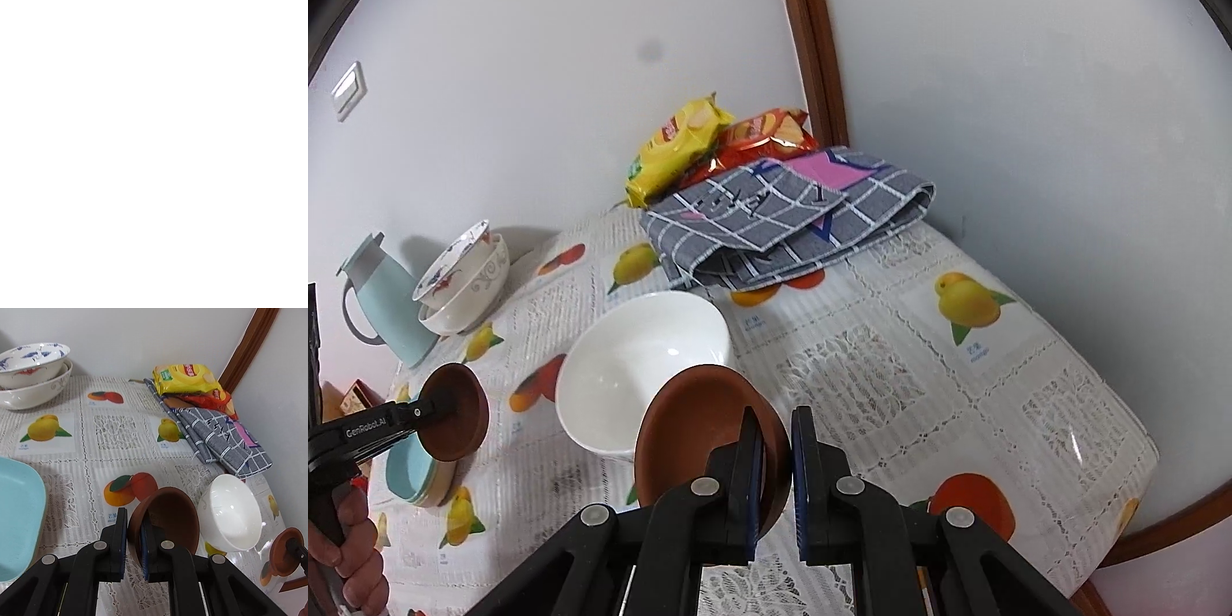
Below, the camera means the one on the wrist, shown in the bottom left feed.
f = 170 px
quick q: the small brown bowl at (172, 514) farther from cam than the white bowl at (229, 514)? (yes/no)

no

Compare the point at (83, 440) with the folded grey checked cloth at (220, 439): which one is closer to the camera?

It's the point at (83, 440).

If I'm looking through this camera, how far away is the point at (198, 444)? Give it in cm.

The camera is 32.9 cm from the point at (198, 444).

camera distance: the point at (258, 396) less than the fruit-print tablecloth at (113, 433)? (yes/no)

no

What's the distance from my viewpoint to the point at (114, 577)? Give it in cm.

About 6.0 cm from the camera.

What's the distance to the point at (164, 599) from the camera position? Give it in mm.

The point at (164, 599) sits about 155 mm away.

